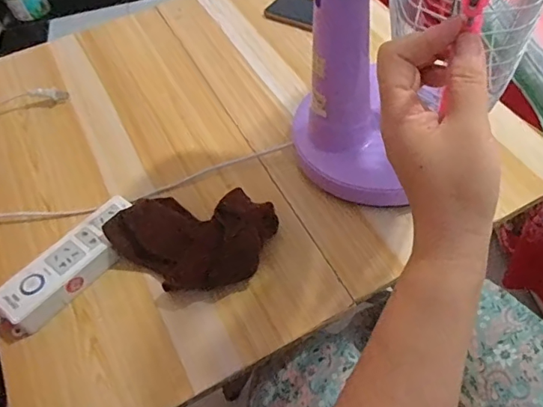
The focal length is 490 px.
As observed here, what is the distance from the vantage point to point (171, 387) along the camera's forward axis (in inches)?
19.69

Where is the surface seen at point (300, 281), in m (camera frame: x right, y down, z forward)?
(0.035, 0.089, 0.554)

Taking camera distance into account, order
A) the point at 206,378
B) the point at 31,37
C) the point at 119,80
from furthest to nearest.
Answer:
the point at 31,37
the point at 119,80
the point at 206,378

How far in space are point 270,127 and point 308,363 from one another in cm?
33.5

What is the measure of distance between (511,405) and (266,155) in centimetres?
42.5

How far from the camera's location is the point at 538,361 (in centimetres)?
49.6

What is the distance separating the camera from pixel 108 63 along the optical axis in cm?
85.7

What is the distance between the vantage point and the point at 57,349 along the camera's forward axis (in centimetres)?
54.6

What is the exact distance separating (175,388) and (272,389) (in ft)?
0.342

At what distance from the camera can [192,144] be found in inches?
27.98

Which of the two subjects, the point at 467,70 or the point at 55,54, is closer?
the point at 467,70

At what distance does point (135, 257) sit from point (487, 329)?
0.410 metres

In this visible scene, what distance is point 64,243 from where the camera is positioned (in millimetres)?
593

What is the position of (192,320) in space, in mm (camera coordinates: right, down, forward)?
(-81, 127, 543)

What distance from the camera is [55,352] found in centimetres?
54.5

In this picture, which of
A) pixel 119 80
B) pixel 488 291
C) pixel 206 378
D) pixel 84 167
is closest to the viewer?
pixel 206 378

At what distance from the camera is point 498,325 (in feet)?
1.730

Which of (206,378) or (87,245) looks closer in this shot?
(206,378)

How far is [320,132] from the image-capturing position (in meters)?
0.589

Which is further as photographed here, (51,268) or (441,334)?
(51,268)

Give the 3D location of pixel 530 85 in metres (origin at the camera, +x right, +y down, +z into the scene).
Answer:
(0.448, -0.204, 0.792)

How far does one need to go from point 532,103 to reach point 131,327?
2.359ft

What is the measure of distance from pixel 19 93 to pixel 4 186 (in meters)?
0.190
